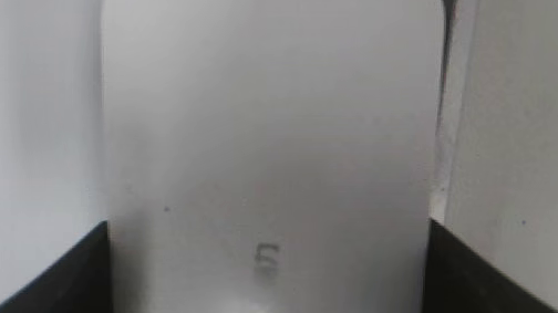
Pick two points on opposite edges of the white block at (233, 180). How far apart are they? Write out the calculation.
True size ≈ 5.8 cm
Edges: (110, 180), (430, 180)
Apparent size = 430 - 110 = 320 px
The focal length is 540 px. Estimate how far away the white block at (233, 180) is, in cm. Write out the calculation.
Depth = focal length · true size / apparent size = 540 · 5.8 / 320 = 9.8 cm
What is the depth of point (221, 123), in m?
0.096
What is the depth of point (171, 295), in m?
0.103
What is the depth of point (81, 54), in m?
0.139
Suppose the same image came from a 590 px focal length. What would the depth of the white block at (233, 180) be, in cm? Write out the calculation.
Depth = focal length · true size / apparent size = 590 · 5.8 / 320 = 10.7 cm
